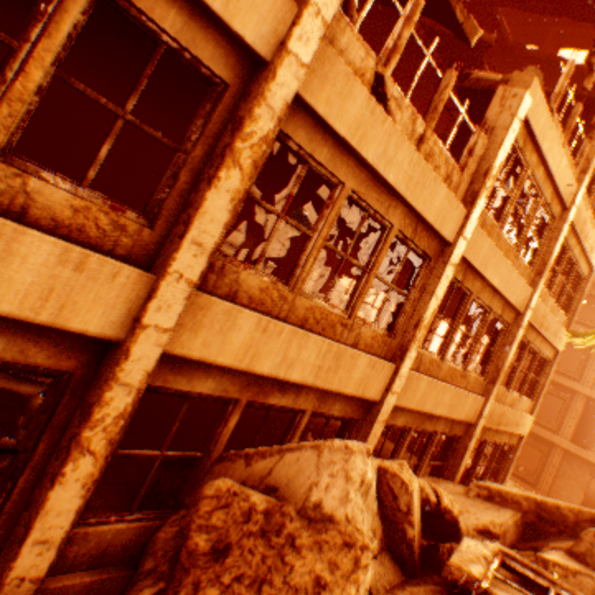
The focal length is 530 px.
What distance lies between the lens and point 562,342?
1639cm

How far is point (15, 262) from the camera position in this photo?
14.4 ft

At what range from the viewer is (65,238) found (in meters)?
4.69

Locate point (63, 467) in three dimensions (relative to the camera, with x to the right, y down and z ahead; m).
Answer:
(-2.01, 1.48, 5.24)

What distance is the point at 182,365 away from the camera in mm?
5992

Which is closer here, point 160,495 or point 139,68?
point 160,495

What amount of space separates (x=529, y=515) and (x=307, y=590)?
703 cm

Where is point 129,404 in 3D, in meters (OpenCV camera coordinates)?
(-1.54, 1.00, 5.47)

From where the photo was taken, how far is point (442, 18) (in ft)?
24.6

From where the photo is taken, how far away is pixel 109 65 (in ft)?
31.9

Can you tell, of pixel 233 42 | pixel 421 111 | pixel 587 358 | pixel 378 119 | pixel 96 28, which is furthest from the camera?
pixel 587 358

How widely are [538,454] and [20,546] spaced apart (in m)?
38.7

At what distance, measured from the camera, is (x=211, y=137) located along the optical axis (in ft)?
17.1

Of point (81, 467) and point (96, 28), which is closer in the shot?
point (81, 467)

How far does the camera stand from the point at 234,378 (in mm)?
6607

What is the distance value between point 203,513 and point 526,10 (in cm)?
1672

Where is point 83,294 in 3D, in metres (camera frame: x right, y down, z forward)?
(-1.74, -0.05, 4.83)

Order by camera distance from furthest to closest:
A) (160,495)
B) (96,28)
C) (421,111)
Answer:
(421,111)
(96,28)
(160,495)

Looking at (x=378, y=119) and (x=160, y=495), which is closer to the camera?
(x=378, y=119)

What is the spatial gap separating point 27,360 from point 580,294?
54.3 feet

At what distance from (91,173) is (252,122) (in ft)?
5.01

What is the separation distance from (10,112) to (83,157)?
8.60 meters

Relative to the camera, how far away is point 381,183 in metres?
7.24
